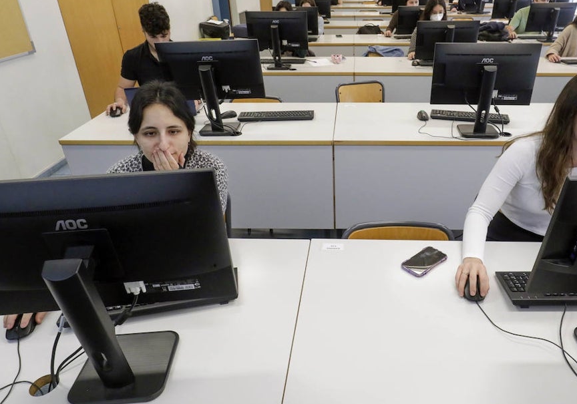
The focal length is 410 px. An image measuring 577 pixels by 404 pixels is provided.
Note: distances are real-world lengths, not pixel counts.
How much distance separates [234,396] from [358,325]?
1.15 feet

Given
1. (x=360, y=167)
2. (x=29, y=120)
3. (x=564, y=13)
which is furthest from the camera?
(x=564, y=13)

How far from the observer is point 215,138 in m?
2.32

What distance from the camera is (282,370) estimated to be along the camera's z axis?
98 cm

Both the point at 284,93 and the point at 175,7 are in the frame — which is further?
the point at 175,7

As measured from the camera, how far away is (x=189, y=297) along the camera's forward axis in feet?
3.33

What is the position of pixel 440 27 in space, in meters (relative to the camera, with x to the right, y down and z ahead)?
(1.19, -1.36, 3.04)

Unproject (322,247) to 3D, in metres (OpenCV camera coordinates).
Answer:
(0.12, 0.15, 1.39)

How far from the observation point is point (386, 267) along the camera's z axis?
4.15ft

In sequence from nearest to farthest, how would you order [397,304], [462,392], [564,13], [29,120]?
[462,392] < [397,304] < [29,120] < [564,13]

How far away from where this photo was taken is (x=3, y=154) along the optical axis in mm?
3149

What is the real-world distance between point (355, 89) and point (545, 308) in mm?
2225

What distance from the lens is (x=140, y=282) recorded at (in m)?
0.95

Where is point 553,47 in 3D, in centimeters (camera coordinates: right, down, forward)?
(260, -152, 372)

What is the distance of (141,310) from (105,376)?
0.24m

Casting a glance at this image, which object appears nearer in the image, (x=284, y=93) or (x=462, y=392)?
(x=462, y=392)

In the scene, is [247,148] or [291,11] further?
[291,11]

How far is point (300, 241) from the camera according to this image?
144 centimetres

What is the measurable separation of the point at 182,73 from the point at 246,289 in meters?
1.51

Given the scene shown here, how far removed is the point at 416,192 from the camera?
228 cm

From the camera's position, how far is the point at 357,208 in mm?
2400

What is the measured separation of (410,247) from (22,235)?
1.06 metres

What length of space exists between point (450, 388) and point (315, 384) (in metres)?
0.30
